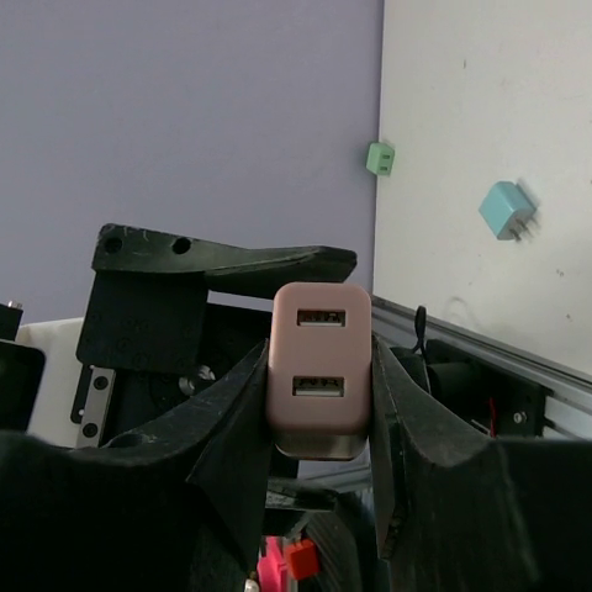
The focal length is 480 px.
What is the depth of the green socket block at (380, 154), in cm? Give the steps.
Physical size ≈ 4.5 cm
Opposite edges: (377, 174), (383, 143)
Size in pixels = √((383 − 377)² + (174 − 143)²) = 32 px
Depth = focal length × physical size ÷ size in pixels = 480 × 4.5 ÷ 32 = 67.5 cm
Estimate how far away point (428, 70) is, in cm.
63.6
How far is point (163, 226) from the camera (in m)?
0.69
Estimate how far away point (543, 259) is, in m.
0.46
